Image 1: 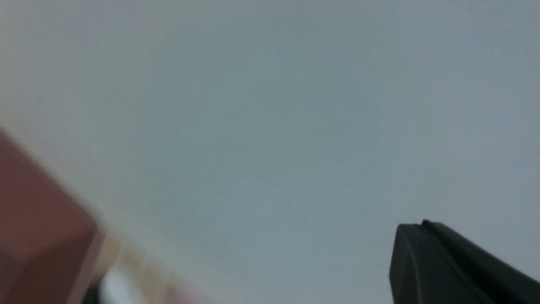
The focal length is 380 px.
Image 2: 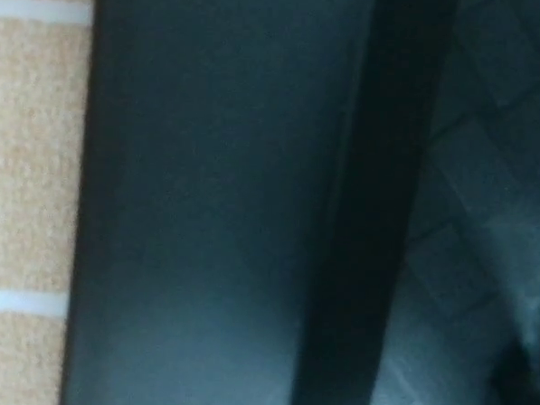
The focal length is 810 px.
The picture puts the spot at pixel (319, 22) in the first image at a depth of 47.3 centimetres.
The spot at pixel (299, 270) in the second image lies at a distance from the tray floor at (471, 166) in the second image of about 3.7 centimetres.
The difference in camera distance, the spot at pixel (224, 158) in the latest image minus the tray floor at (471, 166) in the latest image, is -3.0 centimetres.
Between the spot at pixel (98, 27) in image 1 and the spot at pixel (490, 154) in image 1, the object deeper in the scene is the spot at pixel (490, 154) in image 1.
